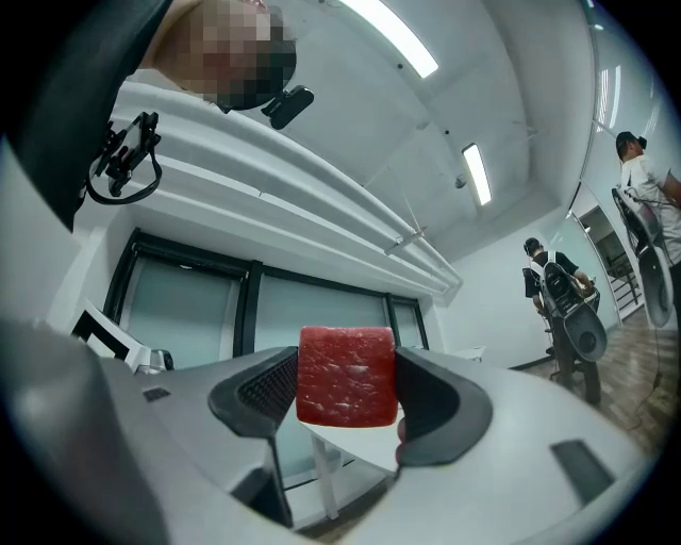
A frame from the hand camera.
Q1. Pixel <209, 161> and pixel <331, 219>: how much farther off is the second one? Use a full sentence.
A1. The distance from the camera to pixel <331, 219> minus the distance to pixel <209, 161> comes out to 51.8 cm.

Q2. Could you estimate how far pixel <381, 254> is from the camera? Use a full sentence.
A2. The estimated depth of pixel <381, 254> from the camera is 164.4 cm.

Q3. What distance is pixel <398, 129> from the camera at? Use a full sentence.
A3. The picture puts pixel <398, 129> at a depth of 151.1 cm.

Q4. Depth to pixel <284, 149>, please. Use a full sentence.
A4. Pixel <284, 149> is at a depth of 65.1 cm.

Q5. Relative to the camera, is pixel <242, 207> farther off than pixel <460, 263>? (yes/no)
A5. no

